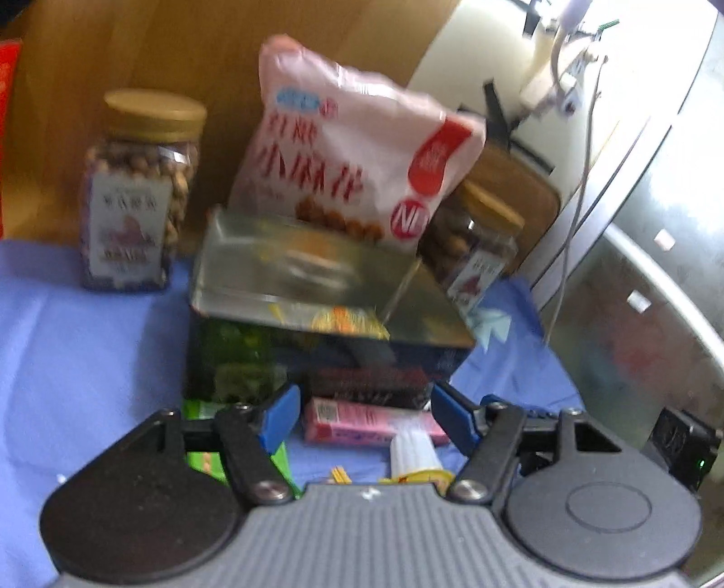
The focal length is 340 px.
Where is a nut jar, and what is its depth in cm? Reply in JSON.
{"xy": [141, 168], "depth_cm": 17.6}
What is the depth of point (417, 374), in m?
0.241
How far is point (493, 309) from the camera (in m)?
0.485
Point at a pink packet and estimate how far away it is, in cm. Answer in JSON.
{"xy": [330, 421], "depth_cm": 21.3}
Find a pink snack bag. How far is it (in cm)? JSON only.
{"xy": [348, 152], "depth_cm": 25.4}
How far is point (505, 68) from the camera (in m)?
0.303
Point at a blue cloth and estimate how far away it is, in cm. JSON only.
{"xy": [89, 364], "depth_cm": 16.3}
